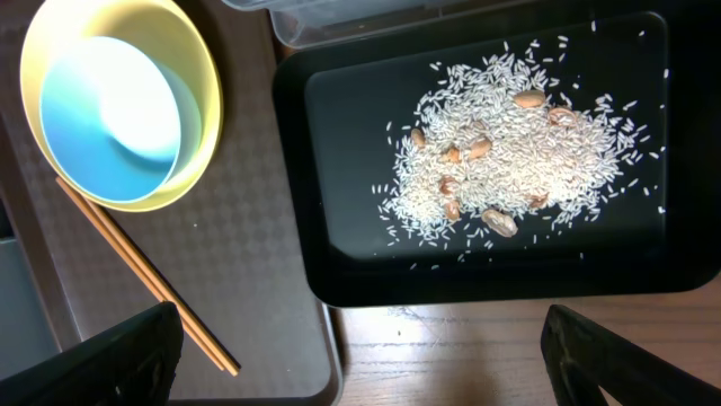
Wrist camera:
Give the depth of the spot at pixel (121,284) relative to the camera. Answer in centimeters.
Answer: The camera is 35.9 cm from the spot at pixel (121,284).
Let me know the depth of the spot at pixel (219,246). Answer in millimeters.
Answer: Somewhere near 328 mm.
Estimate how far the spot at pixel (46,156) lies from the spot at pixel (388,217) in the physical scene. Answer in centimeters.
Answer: About 30.3 cm.
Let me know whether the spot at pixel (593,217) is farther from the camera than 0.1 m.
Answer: yes
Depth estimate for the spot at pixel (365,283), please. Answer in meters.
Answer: The spot at pixel (365,283) sits about 0.304 m away.
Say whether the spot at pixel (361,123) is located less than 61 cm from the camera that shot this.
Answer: yes
